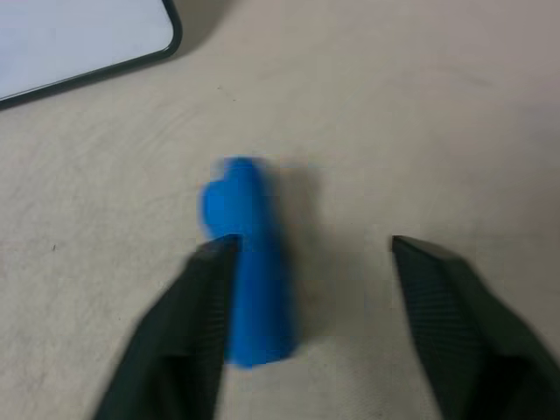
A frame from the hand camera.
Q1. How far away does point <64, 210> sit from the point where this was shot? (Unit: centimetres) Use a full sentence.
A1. The distance from the camera to point <64, 210> is 16.7 cm.

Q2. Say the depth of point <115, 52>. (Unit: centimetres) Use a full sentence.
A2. In this image, the depth of point <115, 52> is roughly 16.5 cm.

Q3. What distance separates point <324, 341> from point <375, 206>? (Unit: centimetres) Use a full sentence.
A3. The Euclidean distance from point <324, 341> to point <375, 206> measures 5.9 cm.

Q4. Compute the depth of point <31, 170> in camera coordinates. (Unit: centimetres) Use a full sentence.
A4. The distance from the camera to point <31, 170> is 17.7 cm.

